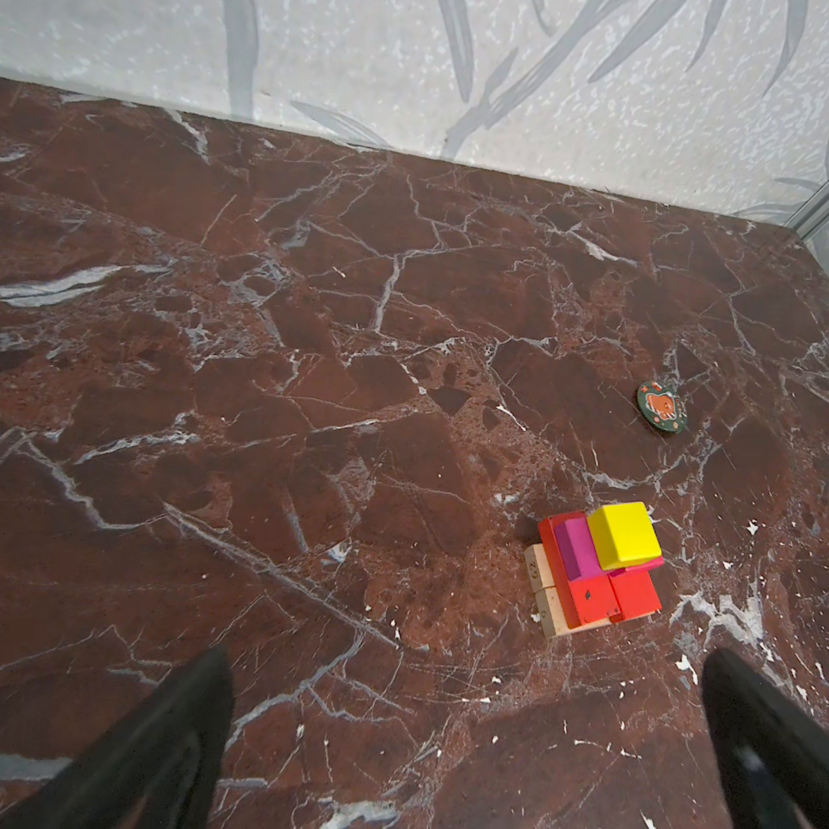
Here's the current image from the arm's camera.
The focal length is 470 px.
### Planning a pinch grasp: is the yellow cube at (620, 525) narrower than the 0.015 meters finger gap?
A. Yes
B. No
B. No

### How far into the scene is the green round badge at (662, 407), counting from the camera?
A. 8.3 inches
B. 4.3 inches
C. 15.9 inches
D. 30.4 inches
C. 15.9 inches

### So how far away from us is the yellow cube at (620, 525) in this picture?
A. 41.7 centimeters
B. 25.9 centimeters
B. 25.9 centimeters

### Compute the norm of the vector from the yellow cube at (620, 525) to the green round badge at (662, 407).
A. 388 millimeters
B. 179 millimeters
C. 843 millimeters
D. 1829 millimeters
B. 179 millimeters

